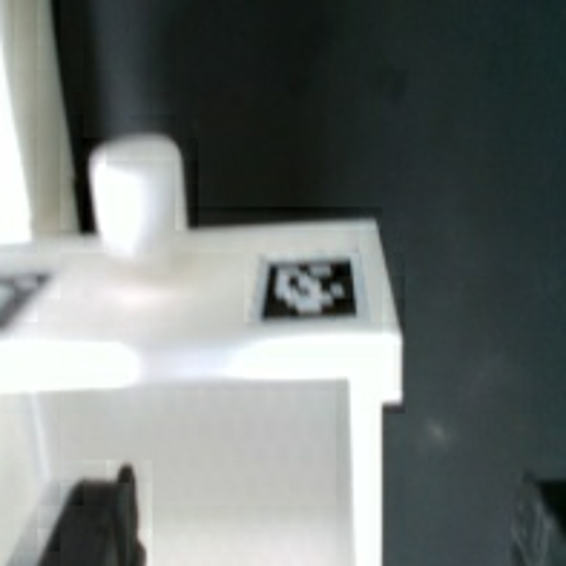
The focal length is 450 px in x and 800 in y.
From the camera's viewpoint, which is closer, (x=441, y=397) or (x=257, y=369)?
(x=257, y=369)

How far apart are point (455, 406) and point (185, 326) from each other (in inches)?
5.25

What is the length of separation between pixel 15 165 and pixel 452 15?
149mm

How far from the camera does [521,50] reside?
0.515 feet

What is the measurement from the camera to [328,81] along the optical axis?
16.5cm

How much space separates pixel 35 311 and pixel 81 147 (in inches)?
3.28

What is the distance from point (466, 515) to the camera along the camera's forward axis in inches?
7.82

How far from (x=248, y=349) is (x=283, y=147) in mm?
91

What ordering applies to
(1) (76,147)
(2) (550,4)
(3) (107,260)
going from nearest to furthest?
(3) (107,260) < (2) (550,4) < (1) (76,147)

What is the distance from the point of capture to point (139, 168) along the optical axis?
9.3cm

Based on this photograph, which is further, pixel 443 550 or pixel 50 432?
pixel 443 550

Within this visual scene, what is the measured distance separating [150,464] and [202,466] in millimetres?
19

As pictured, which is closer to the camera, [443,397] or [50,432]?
[50,432]

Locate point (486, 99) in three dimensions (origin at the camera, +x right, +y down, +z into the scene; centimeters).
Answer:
(7.3, -3.7, 16.1)

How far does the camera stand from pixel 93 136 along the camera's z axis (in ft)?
0.579

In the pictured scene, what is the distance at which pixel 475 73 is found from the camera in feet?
0.524

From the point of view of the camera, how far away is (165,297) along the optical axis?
0.104 m

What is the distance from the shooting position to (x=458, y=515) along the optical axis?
199 mm

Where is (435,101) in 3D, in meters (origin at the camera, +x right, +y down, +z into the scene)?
(0.055, -0.037, 0.163)

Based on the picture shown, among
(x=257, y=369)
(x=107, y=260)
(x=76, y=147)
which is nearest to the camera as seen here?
(x=257, y=369)

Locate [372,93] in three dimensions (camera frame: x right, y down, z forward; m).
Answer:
(0.033, -0.039, 0.164)

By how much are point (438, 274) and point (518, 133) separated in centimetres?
4.0

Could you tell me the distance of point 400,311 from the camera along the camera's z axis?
0.182 metres
